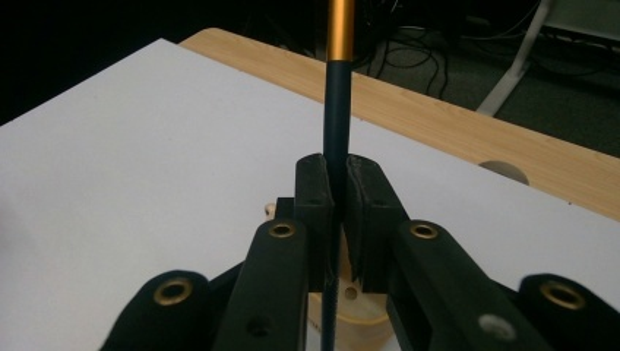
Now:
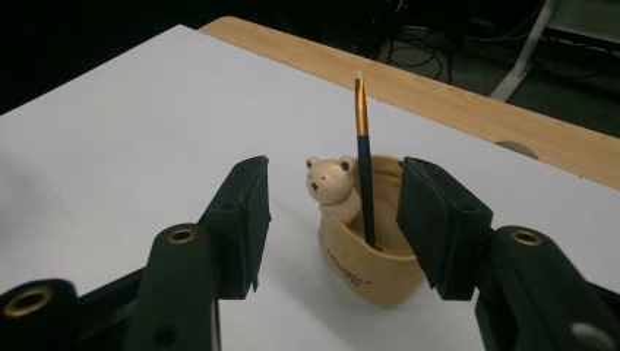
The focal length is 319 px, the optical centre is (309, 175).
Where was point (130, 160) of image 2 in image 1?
[102, 188]
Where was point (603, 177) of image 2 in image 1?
[595, 200]
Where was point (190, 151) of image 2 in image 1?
[164, 178]
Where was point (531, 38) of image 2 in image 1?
[528, 37]
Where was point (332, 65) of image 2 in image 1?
[315, 79]
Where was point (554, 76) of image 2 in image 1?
[553, 74]
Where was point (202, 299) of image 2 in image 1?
on the gripper
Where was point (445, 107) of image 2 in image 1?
[430, 124]
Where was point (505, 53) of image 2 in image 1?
[502, 51]
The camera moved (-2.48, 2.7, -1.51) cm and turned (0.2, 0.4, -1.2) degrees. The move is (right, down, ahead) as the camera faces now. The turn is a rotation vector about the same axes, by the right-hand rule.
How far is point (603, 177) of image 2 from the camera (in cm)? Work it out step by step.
In image 1: (595, 200)
Lens distortion: small
With the camera's turn undone = (595, 200) rotated by (-0.2, -0.4, 1.2) degrees = (591, 207)
Parallax in y = 207 - 177 = 30 px
Pixels from centre = 207 - 175 = 32 px
Depth = (focal length × move down - pixels from centre × move ahead) / parallax = (319 × 2.7 - 32 × (-1.51)) / 30 = (861.3 - (-48.32)) / 30 = 909.62 / 30 = 30.3 cm
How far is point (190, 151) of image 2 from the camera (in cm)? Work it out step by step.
In image 1: (164, 178)
Lens distortion: small
With the camera's turn undone = (164, 178) rotated by (-0.2, -0.4, 1.2) degrees = (161, 176)
Parallax in x = 161 - 190 = -29 px
Pixels from centre = 161 - 309 = -148 px
Depth = (focal length × move right - pixels from centre × move ahead) / parallax = (319 × (-2.48) - (-148) × (-1.51)) / (-29) = (-791.12 - 223.48) / (-29) = -1014.6 / (-29) = 35.0 cm
